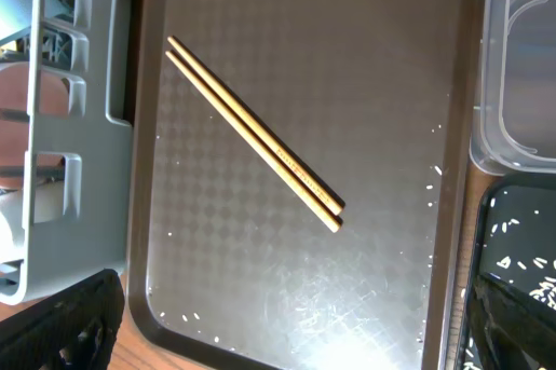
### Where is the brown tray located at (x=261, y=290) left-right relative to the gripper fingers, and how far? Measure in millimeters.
26 left

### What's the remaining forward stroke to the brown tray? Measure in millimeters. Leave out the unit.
168

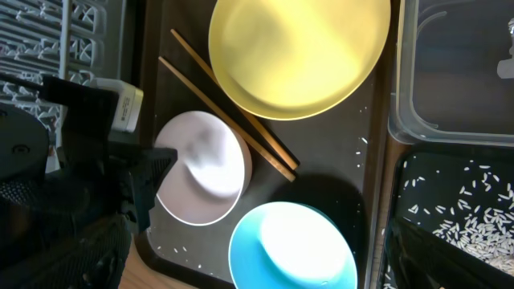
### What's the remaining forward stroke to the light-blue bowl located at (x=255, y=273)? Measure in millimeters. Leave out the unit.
118

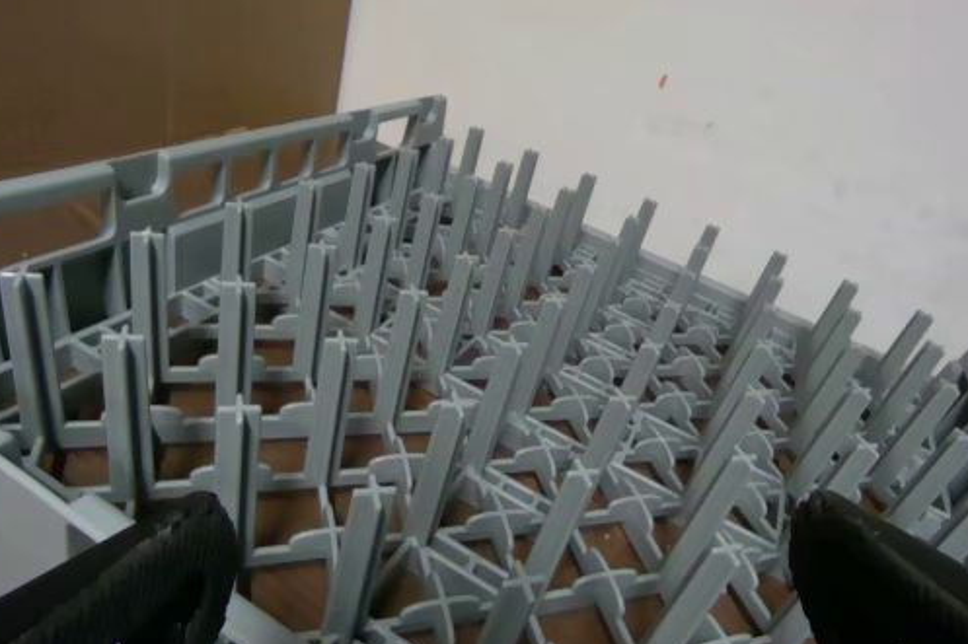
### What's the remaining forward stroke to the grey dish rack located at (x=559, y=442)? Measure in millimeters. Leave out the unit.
207

